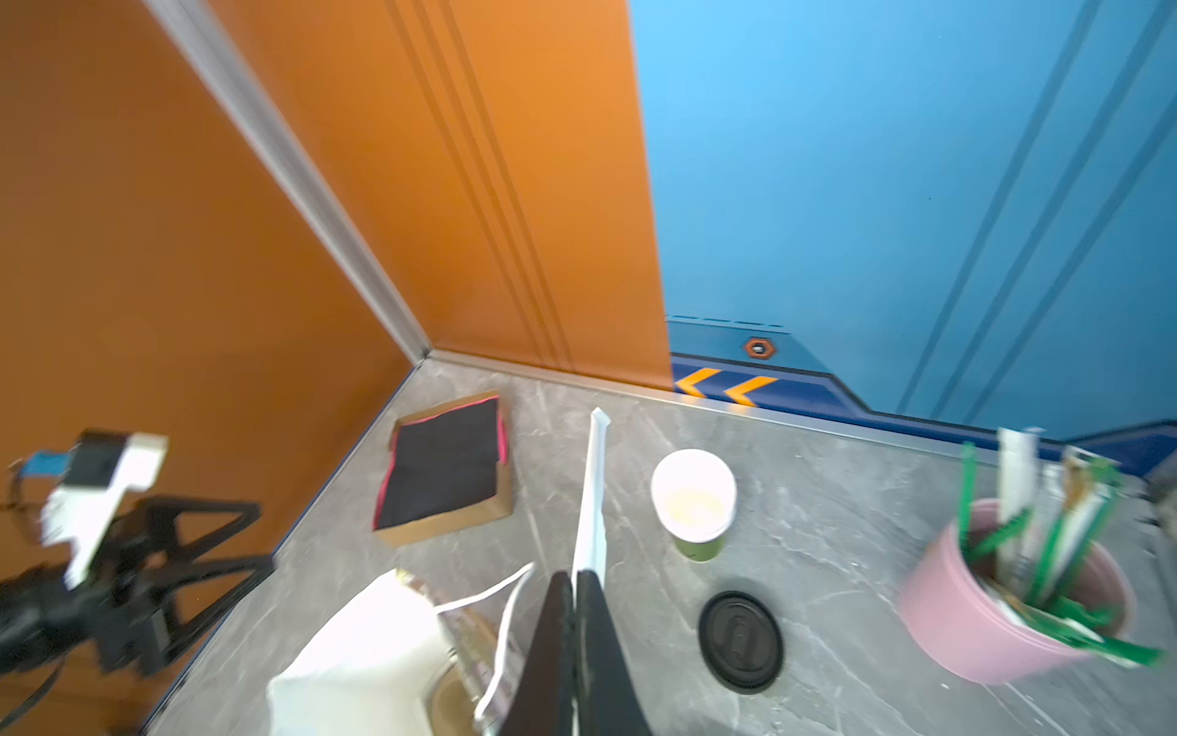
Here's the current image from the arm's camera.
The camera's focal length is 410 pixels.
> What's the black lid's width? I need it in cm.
8.5 cm.
